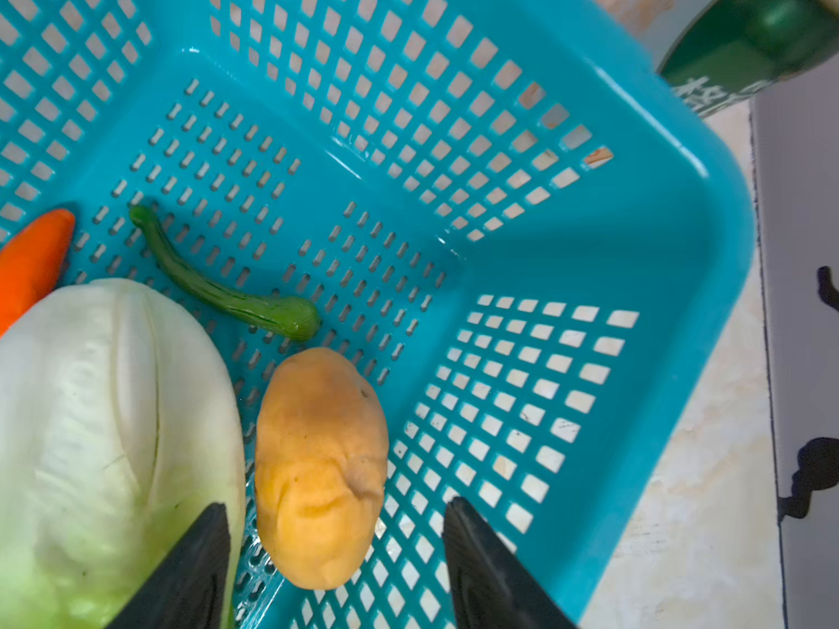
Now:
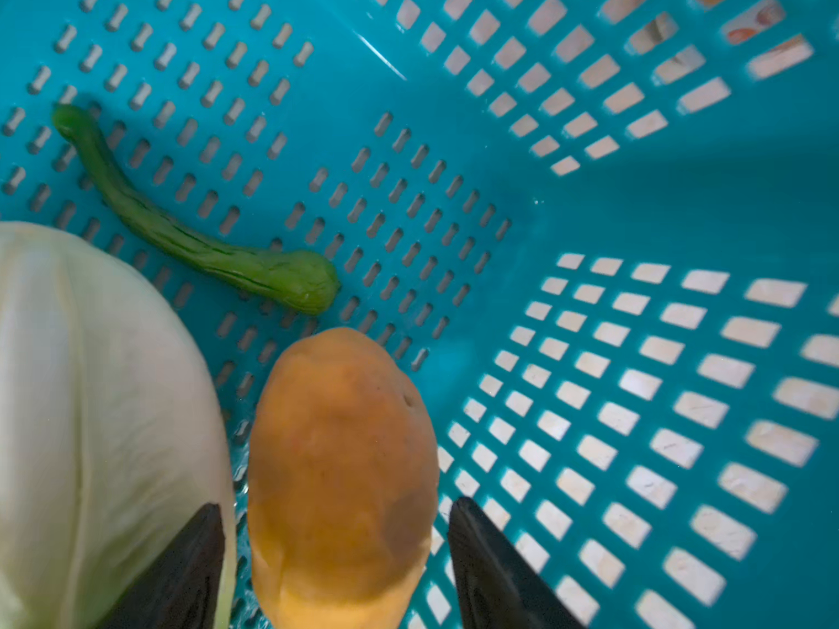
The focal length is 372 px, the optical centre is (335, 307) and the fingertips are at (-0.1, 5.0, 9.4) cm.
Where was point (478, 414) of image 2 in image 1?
[424, 413]
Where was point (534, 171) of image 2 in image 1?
[457, 238]
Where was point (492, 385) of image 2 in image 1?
[433, 391]
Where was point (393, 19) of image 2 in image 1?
[352, 145]
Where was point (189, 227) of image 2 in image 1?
[216, 282]
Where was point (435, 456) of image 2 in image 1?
[384, 430]
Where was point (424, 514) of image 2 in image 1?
[376, 468]
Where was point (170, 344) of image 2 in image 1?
[206, 354]
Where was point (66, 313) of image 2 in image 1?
[150, 329]
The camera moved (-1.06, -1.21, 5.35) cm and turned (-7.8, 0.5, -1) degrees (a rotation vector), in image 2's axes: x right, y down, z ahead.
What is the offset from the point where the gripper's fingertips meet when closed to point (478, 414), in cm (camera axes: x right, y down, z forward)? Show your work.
Same point in image 1: (424, 413)
Lens distortion: small
Without the rotation = (424, 413) rotated by (7.8, -0.5, 1) degrees = (417, 361)
Disparity in x = 417 - 478 = -61 px
Pixels from centre = 417 - 335 = 82 px
Depth = (focal length * move right - pixels from centre * move ahead) / disparity = (372 * (-1.06) - 82 * 5.35) / (-61) = (-394.32 - 438.7) / (-61) = -833.02 / (-61) = 13.7 cm
Right of the camera ≈ 5.3 cm
Down from the camera ≈ 3.7 cm
From the fingertips = (right, down, depth) - fingertips = (5.3, 3.7, 13.7) - (-0.1, 5.0, 9.4) = (5.4, -1.3, 4.3) cm
Would closing now pinch that exact spot? no
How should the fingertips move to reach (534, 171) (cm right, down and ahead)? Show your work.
Same point in image 1: (457, 238)
Lens distortion: small
Without the rotation = (457, 238) rotated by (7.8, -0.5, 1) degrees = (459, 186)
Disparity in x = 459 - 534 = -75 px
Pixels from centre = 459 - 335 = 124 px
Depth = (focal length * move right - pixels from centre * move ahead) / disparity = (372 * (-1.06) - 124 * 5.35) / (-75) = (-394.32 - 663.4) / (-75) = -1057.72 / (-75) = 14.1 cm
Right of the camera ≈ 7.6 cm
Down from the camera ≈ -4.8 cm
From the fingertips = (right, down, depth) - fingertips = (7.6, -4.8, 14.1) - (-0.1, 5.0, 9.4) = (7.7, -9.8, 4.7) cm
Would closing now pinch that exact spot? no
